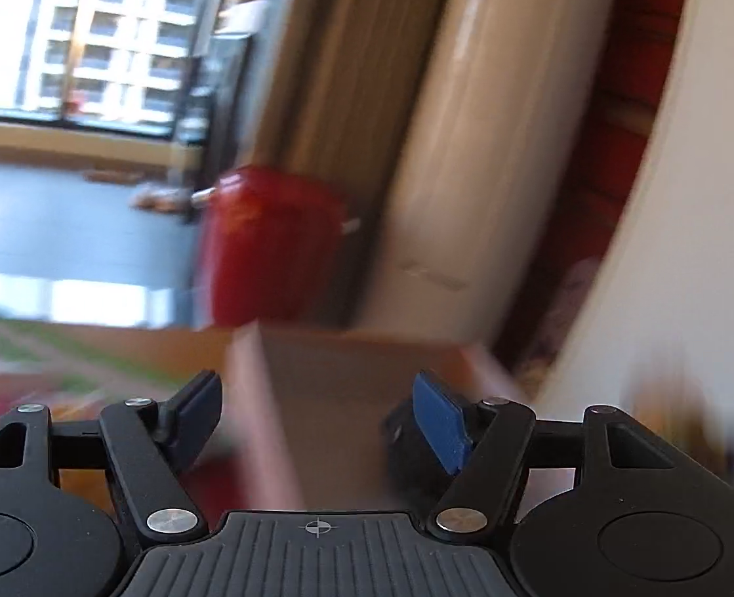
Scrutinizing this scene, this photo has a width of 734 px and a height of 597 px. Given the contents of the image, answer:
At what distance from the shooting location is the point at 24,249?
55.95 inches

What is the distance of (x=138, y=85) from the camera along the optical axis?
231.1 centimetres

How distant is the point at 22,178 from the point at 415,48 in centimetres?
196.7

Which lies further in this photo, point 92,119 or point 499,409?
point 92,119

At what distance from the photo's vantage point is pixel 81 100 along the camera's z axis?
2.20 metres

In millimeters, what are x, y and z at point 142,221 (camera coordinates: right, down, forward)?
(-946, -318, 1918)

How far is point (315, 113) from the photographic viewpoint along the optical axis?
3.121 feet

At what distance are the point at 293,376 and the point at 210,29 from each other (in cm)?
233.2

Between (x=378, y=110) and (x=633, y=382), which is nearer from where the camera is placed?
(x=633, y=382)

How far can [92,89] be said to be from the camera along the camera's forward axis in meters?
2.20

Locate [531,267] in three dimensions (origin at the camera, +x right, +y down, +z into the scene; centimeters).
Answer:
(37.9, -6.6, 108.8)

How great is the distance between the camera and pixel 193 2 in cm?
218.4

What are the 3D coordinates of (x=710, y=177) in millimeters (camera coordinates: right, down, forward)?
(525, -166, 596)

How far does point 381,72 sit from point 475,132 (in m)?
0.25

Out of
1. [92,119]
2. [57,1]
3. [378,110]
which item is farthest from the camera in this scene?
[92,119]

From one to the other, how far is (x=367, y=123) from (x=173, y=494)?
1.00 meters

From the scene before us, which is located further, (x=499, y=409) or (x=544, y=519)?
(x=499, y=409)

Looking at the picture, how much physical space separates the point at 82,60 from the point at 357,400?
8.678ft

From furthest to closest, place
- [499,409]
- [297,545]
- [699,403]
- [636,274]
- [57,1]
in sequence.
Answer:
[57,1] > [636,274] > [699,403] > [499,409] > [297,545]

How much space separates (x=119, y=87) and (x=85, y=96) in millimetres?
198

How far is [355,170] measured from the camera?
1016 millimetres

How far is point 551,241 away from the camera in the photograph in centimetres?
107.8

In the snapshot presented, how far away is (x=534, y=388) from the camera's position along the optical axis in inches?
43.51
